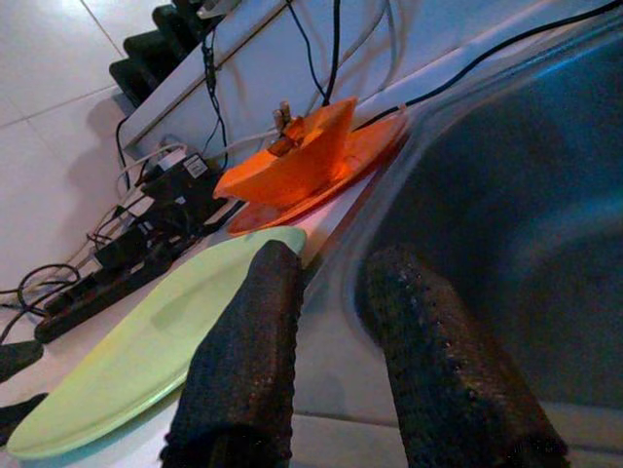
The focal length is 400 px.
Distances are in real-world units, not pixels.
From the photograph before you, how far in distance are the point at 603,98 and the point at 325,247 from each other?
0.924 ft

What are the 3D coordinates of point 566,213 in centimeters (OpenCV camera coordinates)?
(25.0, -1.4, 37.9)

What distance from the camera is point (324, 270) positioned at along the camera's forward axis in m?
0.25

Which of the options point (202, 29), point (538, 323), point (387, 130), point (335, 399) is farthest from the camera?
point (202, 29)

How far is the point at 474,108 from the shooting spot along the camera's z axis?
0.38 metres

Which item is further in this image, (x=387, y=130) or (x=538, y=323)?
(x=387, y=130)

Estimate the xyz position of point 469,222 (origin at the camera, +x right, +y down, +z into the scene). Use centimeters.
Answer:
(14.5, -0.4, 35.7)

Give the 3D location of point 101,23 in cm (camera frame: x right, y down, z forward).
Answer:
(-49.7, -47.8, 90.5)

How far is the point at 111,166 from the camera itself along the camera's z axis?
33.87 inches

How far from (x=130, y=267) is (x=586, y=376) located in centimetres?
54.0

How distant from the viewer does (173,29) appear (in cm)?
69.3

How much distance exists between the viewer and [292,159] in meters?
0.36

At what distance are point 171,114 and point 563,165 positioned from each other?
0.67 metres

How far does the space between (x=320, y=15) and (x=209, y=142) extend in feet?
1.15

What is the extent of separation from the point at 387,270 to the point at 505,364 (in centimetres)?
3.1

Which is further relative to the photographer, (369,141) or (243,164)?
(243,164)

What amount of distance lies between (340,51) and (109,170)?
0.61m

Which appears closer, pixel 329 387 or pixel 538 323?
pixel 329 387

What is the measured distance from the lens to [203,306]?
12.89 inches

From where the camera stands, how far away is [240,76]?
2.040 ft

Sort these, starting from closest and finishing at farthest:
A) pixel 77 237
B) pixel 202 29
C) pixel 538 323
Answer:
1. pixel 538 323
2. pixel 202 29
3. pixel 77 237

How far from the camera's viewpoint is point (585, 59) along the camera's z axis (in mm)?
332

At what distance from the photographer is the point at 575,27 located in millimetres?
374
